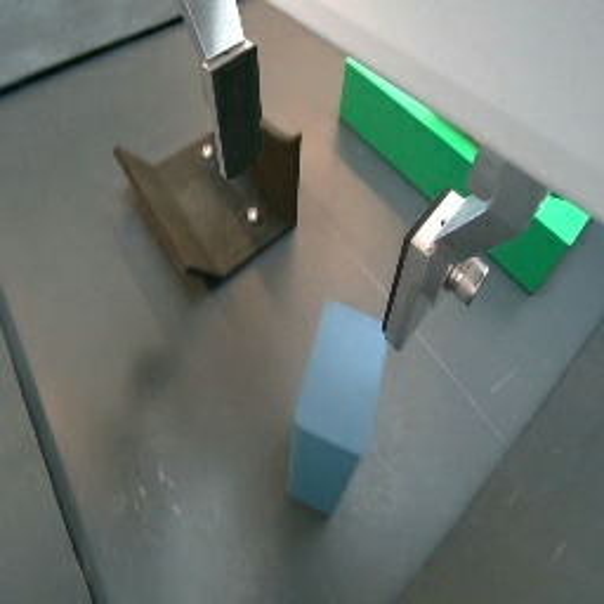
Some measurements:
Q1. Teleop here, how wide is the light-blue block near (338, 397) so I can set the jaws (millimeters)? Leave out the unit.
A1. 33

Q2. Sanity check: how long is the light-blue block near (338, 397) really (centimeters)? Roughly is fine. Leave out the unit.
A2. 10

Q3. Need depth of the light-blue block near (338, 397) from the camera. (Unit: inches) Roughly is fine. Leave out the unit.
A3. 6

